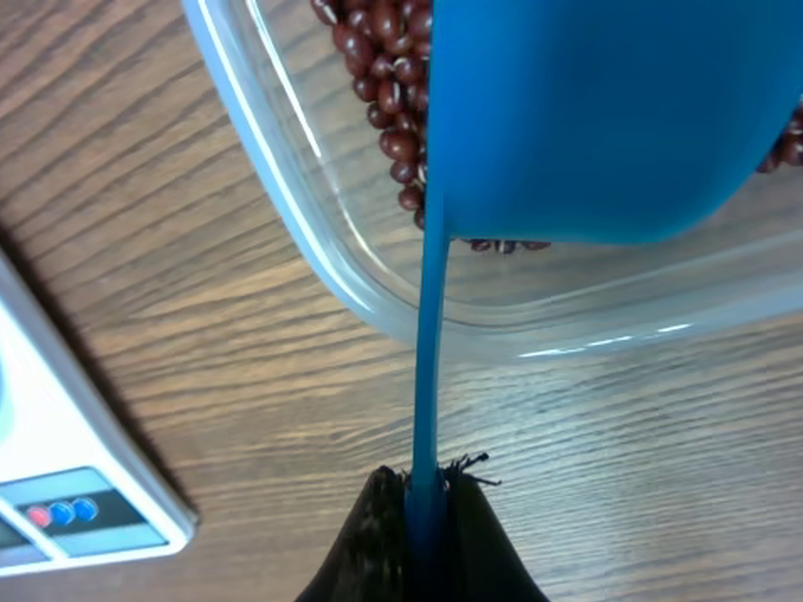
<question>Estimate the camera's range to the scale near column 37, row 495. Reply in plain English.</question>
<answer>About 23.8 centimetres from the camera.</answer>
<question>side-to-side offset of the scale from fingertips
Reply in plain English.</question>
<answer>Around 17.8 centimetres to the left.</answer>
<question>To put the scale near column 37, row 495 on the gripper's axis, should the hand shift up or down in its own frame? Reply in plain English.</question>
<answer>Go down.</answer>
